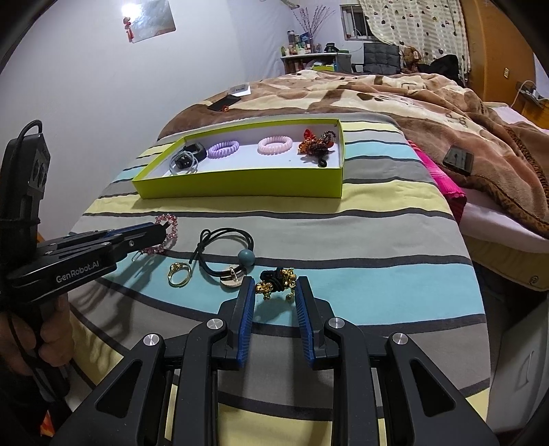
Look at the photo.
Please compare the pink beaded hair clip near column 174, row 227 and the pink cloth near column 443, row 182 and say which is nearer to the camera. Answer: pink beaded hair clip
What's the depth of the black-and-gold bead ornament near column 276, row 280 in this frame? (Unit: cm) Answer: 12.4
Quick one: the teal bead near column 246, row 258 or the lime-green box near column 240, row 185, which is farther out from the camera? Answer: lime-green box
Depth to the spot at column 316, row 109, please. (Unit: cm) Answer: 60.3
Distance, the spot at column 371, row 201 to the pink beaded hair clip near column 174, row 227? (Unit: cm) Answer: 19.3
